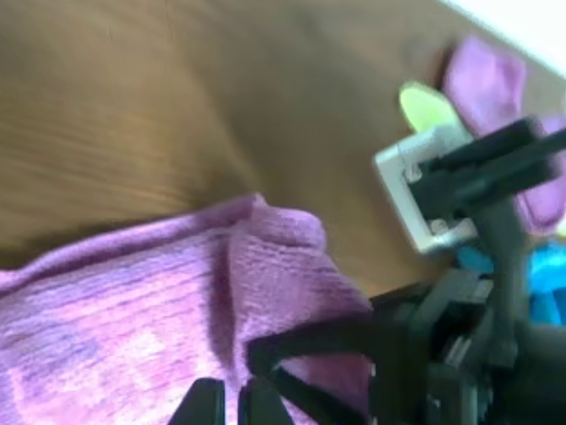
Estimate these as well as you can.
- What is the depth value of the surface at (543,211)? Measure in inches.
- 20.5 inches.
- Could you tell me how far apart the surface at (526,256) and the surface at (361,315) really are? Measure in inches.
- 2.4 inches.
- Need to know the nearer one: the surface at (425,166) or the surface at (218,418).
- The surface at (218,418).
- How far back from the surface at (526,256) is the surface at (129,226) along the optical axis? Measure in inches.
- 4.3 inches.
- Please tell me the depth of the surface at (120,358) as seen from the camera. Measure in inches.
- 10.8 inches.
- For this image, determine the depth of the surface at (361,315). Measure in inches.
- 9.0 inches.
